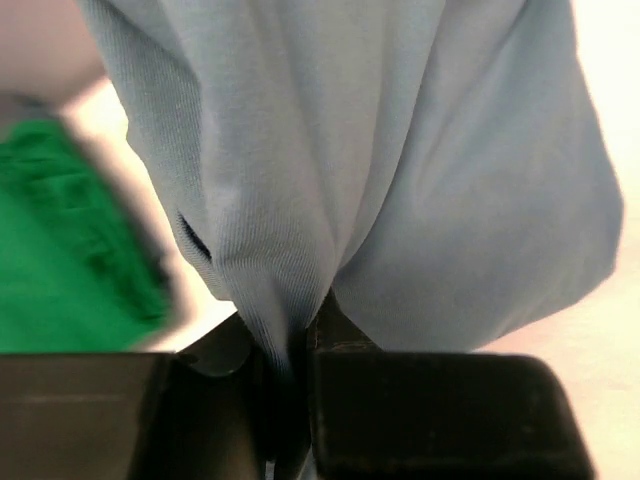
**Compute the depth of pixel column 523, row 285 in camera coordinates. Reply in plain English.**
20.7 cm or so.

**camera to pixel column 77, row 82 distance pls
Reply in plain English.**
Roughly 35.6 cm from the viewpoint.

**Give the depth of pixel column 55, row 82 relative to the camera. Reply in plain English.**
Depth: 34.5 cm.

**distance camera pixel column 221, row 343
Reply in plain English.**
Estimated at 8.5 cm.

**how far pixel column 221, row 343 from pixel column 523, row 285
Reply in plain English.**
My estimate is 18.0 cm.

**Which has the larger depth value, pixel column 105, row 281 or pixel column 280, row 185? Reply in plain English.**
pixel column 105, row 281

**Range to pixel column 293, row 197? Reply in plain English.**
9.2 cm from the camera.

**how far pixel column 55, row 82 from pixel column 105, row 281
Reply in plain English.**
Estimated: 19.7 cm.

